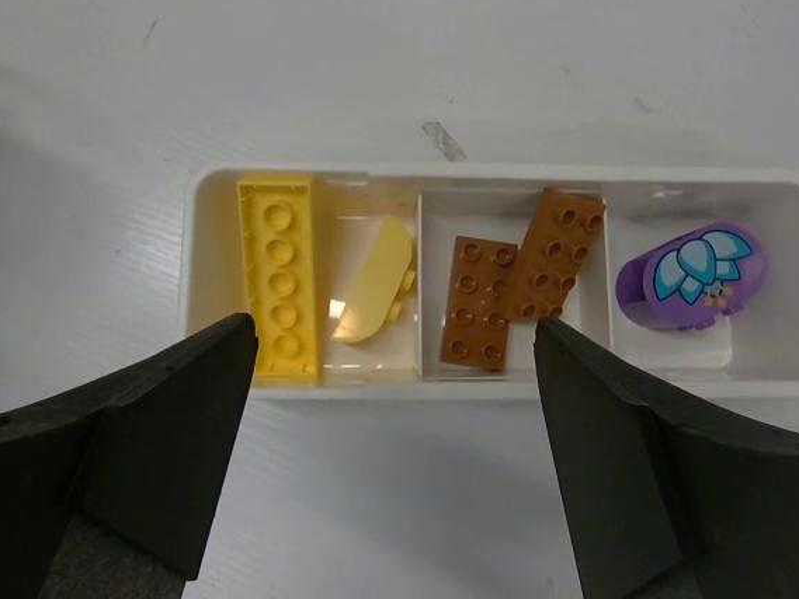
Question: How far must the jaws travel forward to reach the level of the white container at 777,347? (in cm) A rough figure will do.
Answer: About 5 centimetres

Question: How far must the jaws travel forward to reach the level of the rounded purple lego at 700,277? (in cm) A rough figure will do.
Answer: About 8 centimetres

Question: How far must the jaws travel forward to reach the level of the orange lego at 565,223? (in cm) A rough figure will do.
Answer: About 9 centimetres

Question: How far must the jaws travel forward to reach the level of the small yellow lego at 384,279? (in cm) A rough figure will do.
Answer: About 7 centimetres

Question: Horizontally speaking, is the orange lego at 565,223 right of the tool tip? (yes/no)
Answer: Yes

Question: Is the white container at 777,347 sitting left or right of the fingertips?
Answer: Right

